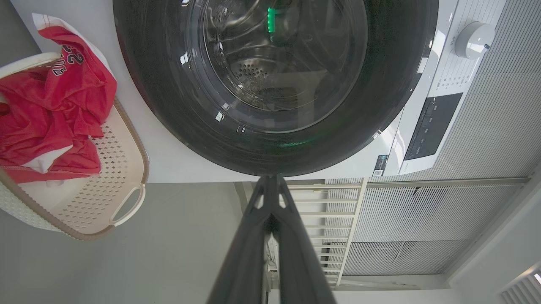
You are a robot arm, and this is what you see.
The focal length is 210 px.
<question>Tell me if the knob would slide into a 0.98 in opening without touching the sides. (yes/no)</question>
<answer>No</answer>
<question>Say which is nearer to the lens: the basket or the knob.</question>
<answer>The knob</answer>
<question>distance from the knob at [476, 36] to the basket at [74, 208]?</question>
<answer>Approx. 31 in</answer>
